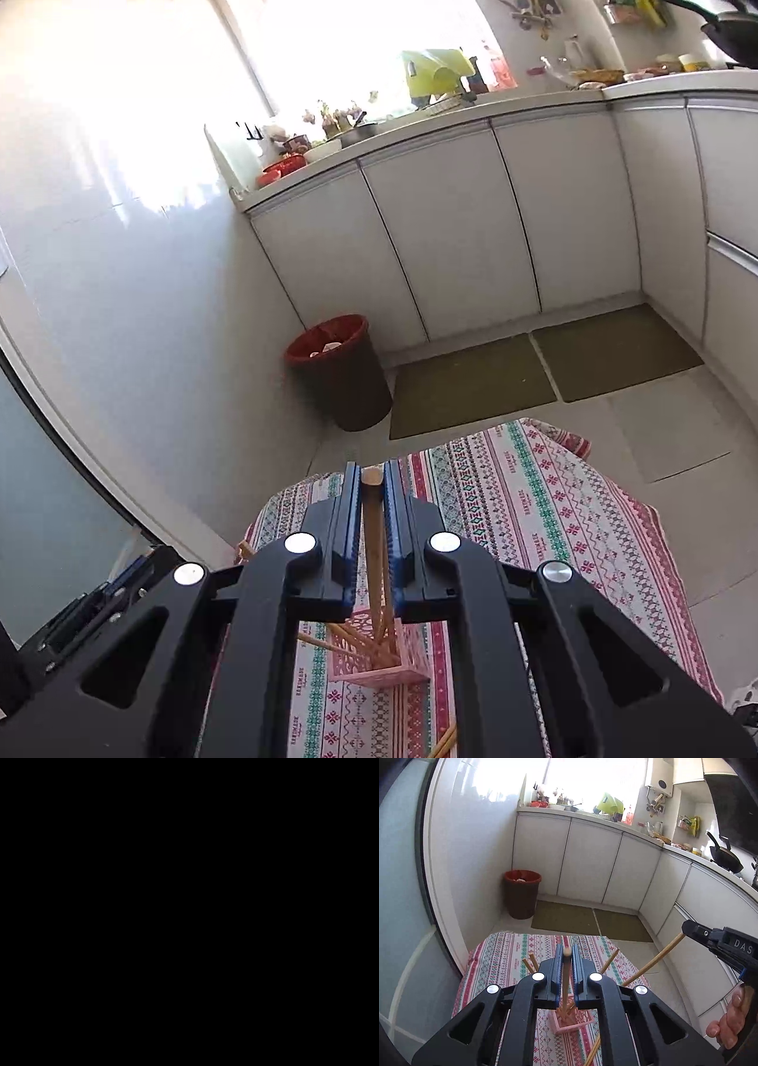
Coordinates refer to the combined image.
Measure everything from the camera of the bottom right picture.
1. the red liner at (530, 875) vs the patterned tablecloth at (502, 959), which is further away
red liner
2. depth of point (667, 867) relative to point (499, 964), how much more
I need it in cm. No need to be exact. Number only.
54
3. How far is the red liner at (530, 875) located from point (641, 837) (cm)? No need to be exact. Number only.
93
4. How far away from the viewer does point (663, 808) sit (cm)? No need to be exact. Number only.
116
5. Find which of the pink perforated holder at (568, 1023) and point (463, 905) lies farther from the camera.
point (463, 905)
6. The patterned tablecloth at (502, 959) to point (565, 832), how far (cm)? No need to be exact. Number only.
92
